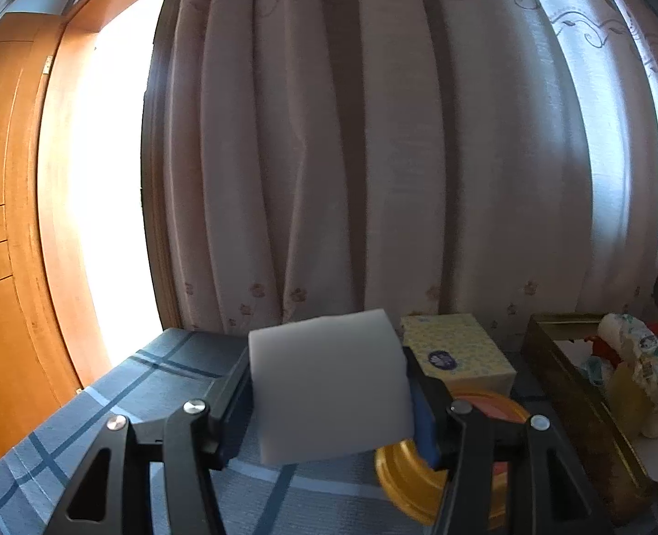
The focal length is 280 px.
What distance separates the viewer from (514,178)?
256mm

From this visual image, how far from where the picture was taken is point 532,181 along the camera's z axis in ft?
0.819

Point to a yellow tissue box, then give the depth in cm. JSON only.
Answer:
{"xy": [460, 353], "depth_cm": 22.6}

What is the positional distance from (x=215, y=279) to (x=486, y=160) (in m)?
0.362

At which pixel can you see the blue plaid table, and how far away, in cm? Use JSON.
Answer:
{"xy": [107, 408], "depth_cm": 20.2}

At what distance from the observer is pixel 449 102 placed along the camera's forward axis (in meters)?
0.256

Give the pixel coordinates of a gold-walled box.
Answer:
(570, 381)

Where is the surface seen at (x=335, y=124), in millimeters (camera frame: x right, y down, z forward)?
(7, -152, 270)

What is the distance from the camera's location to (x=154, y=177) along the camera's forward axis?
38.9cm

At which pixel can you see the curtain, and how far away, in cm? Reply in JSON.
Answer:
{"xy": [382, 151], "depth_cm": 27.1}

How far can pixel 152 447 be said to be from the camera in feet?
0.190

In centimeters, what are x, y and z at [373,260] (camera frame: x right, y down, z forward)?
(5.1, -0.8, 31.4)

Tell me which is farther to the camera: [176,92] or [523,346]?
[523,346]

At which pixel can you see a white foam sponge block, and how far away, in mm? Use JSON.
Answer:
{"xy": [332, 385], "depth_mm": 92}

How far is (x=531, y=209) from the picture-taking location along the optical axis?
260mm

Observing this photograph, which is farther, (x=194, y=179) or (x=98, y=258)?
(x=98, y=258)

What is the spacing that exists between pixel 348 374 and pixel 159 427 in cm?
6.8

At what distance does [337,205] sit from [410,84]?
0.517 ft

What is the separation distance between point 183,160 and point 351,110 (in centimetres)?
20.6

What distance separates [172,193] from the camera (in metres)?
0.304

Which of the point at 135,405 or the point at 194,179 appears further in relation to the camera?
the point at 194,179

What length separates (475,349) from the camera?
229 mm
